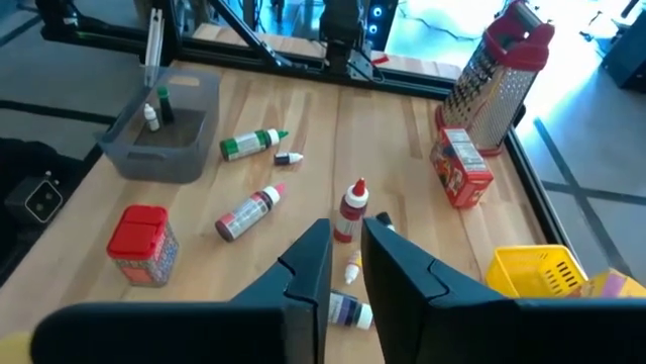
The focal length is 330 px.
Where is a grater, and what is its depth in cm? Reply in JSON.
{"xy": [478, 109], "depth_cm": 57.5}
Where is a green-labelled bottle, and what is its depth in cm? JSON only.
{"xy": [245, 145], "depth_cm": 53.7}
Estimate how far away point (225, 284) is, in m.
0.410
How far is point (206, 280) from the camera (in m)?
0.410
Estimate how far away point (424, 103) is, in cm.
73.0
